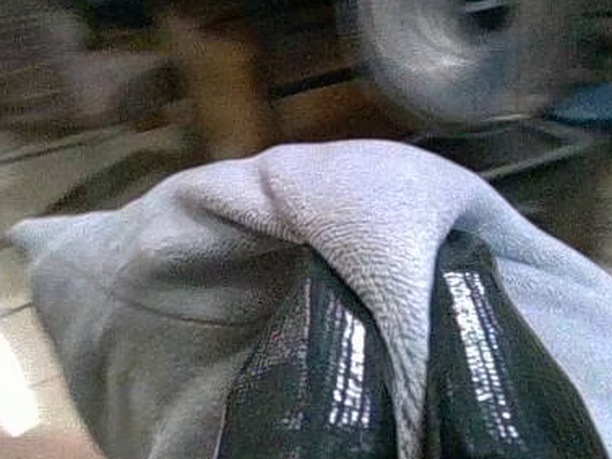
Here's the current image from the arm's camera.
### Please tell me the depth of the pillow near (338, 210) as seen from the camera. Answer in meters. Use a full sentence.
The pillow near (338, 210) is at a depth of 0.083 m.

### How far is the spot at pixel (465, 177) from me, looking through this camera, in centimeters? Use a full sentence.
Measured from the camera, the spot at pixel (465, 177) is 10.9 cm away.

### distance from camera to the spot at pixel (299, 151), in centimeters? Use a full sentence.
From where the picture was taken, the spot at pixel (299, 151) is about 12.0 cm away.

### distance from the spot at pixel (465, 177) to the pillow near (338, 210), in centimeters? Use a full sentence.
The real-world distance between the spot at pixel (465, 177) and the pillow near (338, 210) is approximately 3.5 cm.

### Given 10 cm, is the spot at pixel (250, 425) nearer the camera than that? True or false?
True

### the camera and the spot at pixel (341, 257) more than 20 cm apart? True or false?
False

